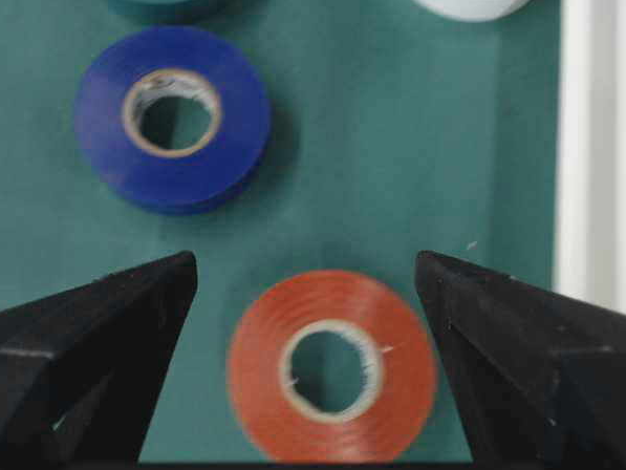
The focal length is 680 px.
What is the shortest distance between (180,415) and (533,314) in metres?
0.18

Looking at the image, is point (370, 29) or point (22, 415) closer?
point (22, 415)

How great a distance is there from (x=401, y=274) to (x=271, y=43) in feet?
0.37

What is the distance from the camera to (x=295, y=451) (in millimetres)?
236

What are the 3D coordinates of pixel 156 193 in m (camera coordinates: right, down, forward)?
(-0.058, -0.016, 0.255)

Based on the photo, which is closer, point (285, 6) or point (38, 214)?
point (38, 214)

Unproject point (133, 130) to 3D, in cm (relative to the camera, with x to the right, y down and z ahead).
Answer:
(-6.9, -4.0, 26.0)

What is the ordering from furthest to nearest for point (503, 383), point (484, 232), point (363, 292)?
point (484, 232) → point (363, 292) → point (503, 383)

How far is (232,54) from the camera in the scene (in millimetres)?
271

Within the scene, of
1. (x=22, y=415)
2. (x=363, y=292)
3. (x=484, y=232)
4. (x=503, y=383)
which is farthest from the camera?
(x=484, y=232)

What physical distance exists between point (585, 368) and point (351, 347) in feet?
0.61

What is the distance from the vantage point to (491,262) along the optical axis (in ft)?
0.91

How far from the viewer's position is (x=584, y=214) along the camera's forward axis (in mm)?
241

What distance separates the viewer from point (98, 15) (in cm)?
29.1

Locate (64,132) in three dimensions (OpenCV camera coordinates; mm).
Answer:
(-101, -42, 277)

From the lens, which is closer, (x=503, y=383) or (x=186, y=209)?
(x=503, y=383)

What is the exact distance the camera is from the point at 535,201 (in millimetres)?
285

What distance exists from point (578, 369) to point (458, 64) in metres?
0.24

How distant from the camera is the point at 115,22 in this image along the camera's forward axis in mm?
290

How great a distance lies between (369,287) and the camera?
252 millimetres

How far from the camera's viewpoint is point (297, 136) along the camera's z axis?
0.28m

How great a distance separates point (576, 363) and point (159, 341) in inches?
3.15

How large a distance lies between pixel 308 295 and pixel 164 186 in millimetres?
68
